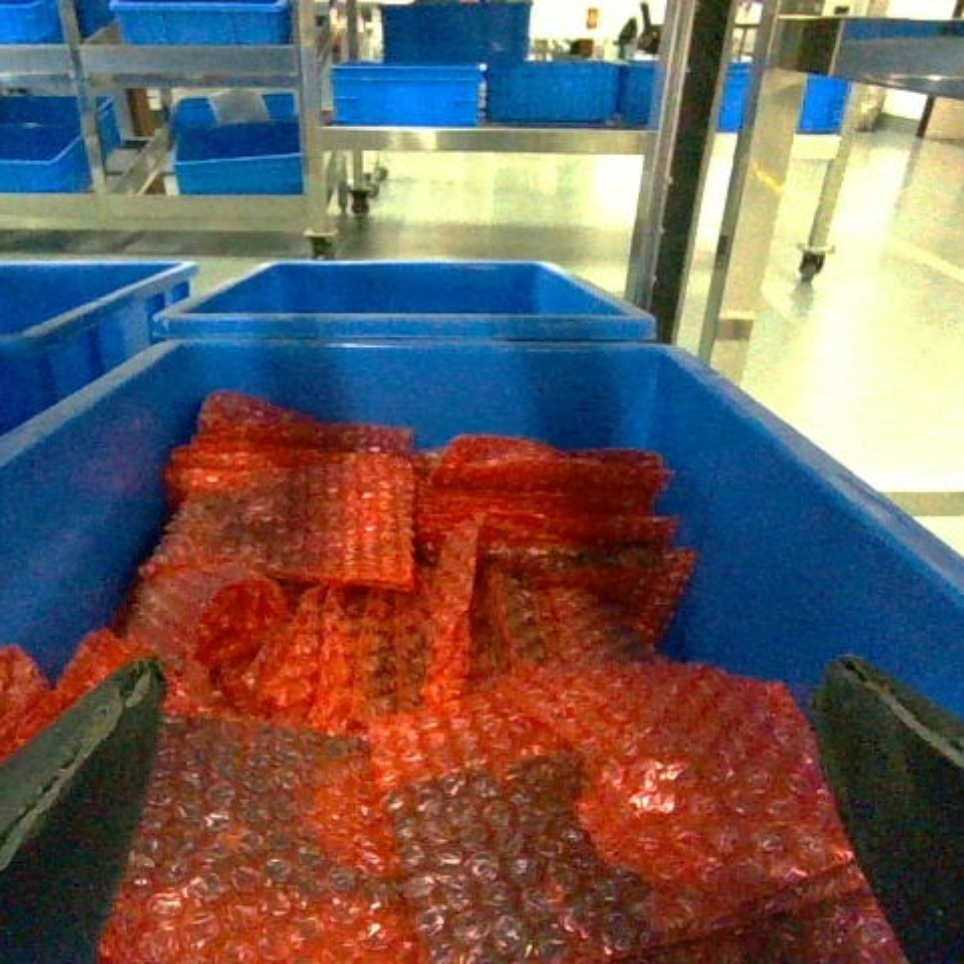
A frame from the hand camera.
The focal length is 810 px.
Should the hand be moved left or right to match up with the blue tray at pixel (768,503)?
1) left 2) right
2
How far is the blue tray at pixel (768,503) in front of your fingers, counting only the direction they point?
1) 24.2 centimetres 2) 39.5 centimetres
1
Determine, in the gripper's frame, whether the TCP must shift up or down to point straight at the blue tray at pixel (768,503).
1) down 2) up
1
